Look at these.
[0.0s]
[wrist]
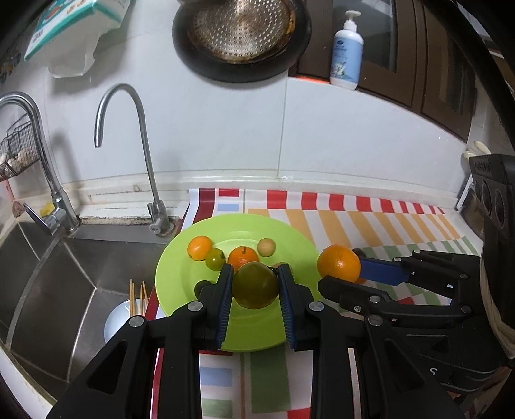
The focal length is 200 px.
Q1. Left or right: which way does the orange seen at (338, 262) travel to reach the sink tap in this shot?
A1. left

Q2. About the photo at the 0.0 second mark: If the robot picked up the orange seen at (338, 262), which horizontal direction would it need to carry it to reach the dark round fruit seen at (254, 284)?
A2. left

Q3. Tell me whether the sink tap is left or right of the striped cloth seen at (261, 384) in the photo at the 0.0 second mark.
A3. left

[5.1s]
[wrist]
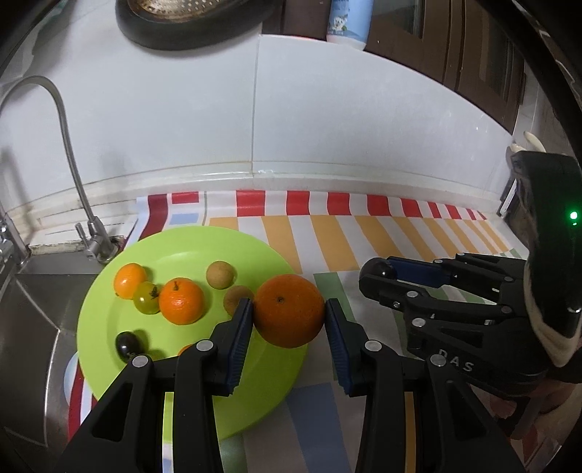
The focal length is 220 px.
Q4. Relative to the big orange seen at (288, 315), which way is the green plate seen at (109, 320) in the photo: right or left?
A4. left

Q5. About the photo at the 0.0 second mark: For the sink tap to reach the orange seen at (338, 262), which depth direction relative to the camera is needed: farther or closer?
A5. closer

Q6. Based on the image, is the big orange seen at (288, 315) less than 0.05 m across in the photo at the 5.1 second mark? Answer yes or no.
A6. Yes.

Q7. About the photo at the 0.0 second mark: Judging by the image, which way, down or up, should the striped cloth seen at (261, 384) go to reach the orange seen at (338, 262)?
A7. up

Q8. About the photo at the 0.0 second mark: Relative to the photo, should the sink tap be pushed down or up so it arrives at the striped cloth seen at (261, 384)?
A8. down

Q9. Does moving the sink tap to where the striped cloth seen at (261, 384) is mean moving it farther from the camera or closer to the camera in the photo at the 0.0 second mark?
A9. closer

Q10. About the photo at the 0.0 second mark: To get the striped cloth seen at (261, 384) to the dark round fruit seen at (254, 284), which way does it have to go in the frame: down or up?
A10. up

